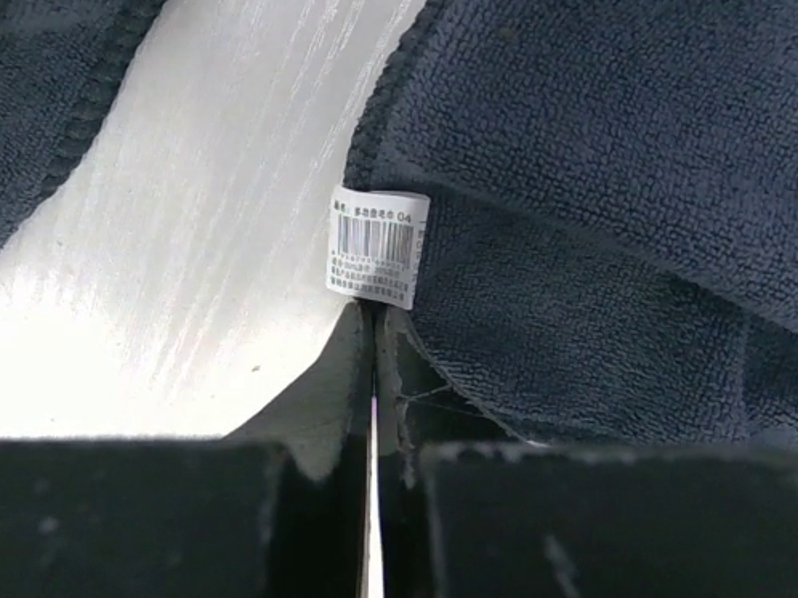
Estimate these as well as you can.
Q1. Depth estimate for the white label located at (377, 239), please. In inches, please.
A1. Roughly 5.3 in.

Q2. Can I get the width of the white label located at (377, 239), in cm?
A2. Best guess: 1.9 cm.

